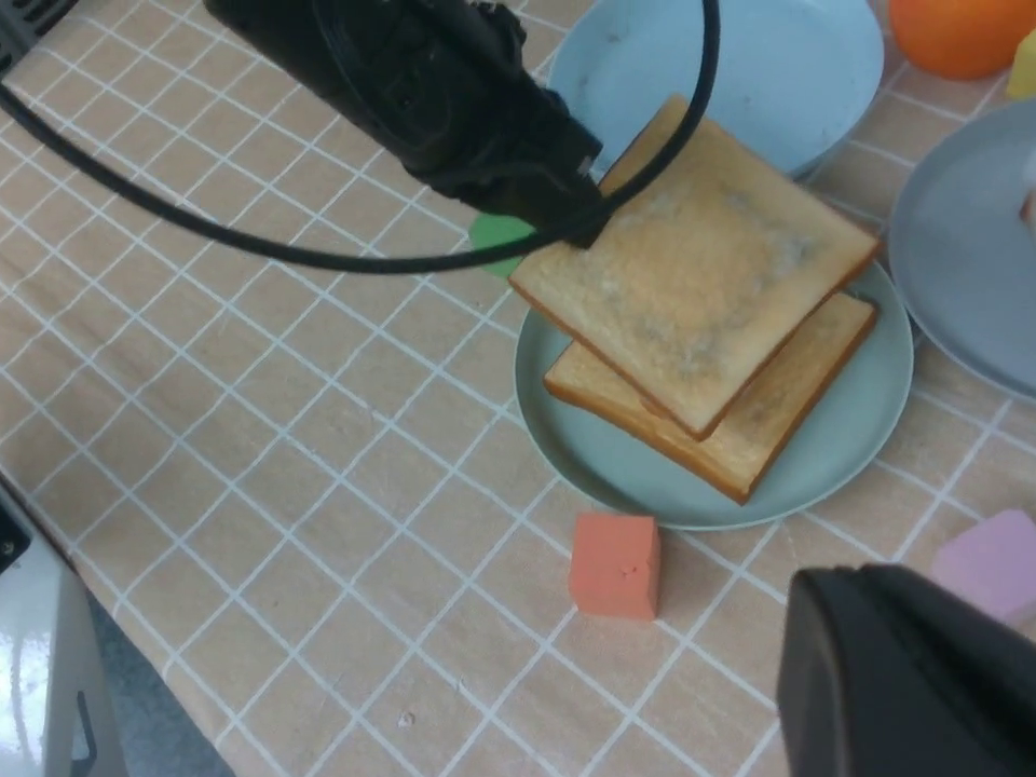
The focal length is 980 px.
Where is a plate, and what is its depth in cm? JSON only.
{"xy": [986, 289], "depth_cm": 47.0}
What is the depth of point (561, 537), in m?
0.468
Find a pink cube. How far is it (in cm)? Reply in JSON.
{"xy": [1000, 564], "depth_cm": 37.9}
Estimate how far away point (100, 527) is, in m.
0.543
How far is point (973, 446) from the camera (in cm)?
43.8
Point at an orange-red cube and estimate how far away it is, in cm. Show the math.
Location: (612, 578)
Opposite edges: (611, 616), (619, 516)
Size in pixels = sqrt((619 - 611)^2 + (616 - 516)^2) = 100 px
Actual size: about 4.4 cm
Depth = focal length * actual size / size in pixels = 980 * 4.4 / 100 = 43.1 cm
